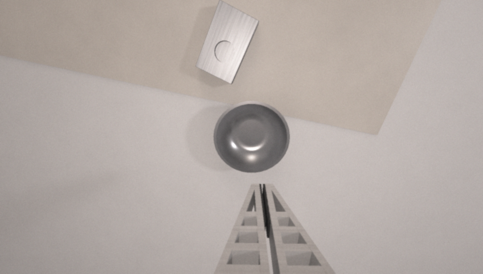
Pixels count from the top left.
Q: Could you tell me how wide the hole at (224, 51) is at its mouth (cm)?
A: 2.1
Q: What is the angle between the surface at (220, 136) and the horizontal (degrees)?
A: 63
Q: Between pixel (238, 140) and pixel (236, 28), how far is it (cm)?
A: 12.0
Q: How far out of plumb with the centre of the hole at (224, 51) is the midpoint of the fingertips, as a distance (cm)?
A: 10.0
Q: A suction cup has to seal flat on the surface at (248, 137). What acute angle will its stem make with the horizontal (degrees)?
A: 90
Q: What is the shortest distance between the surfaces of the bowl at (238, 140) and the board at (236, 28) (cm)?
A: 2.2
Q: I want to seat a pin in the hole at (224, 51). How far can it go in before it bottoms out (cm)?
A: 0.6
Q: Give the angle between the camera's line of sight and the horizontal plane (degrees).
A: 70
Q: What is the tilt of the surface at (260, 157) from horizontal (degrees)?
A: 52
